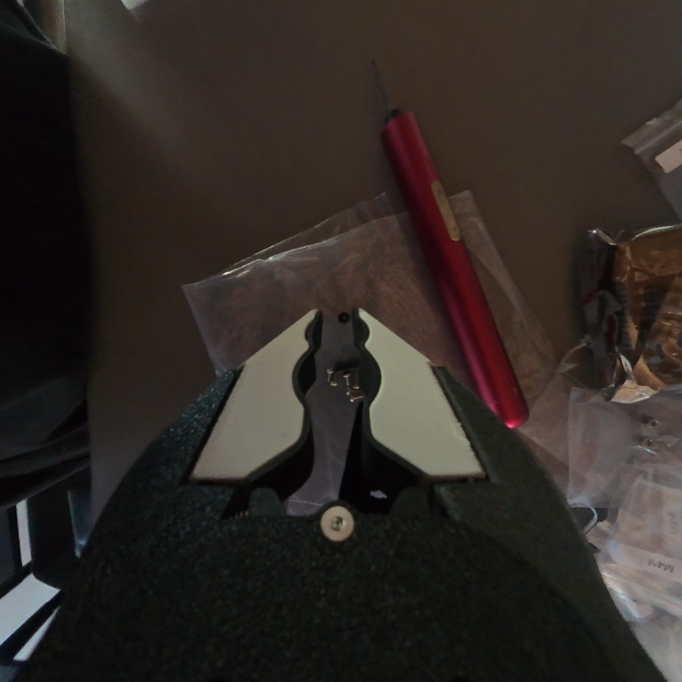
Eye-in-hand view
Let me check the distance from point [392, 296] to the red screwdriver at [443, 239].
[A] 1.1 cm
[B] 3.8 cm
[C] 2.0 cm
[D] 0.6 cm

B

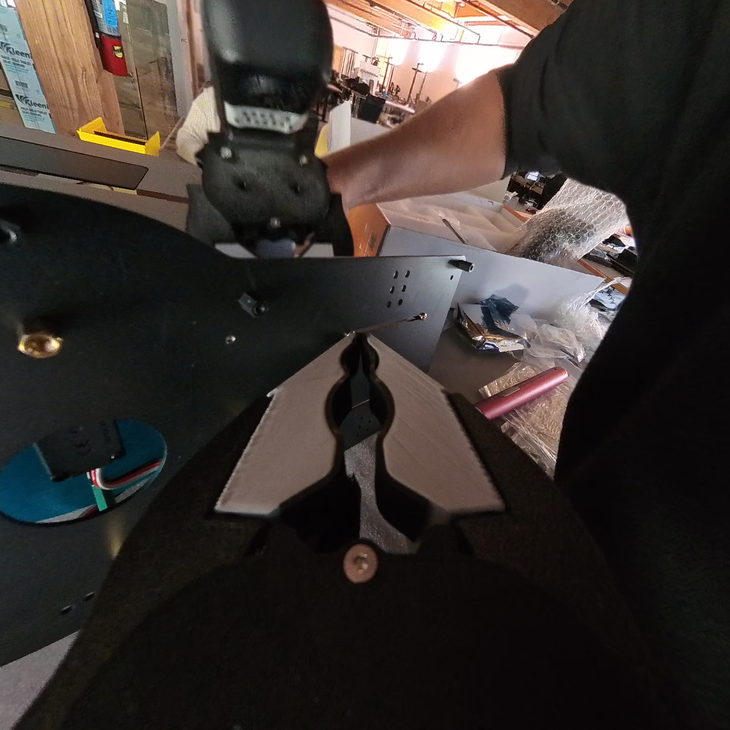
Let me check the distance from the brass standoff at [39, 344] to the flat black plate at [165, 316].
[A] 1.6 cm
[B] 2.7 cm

B

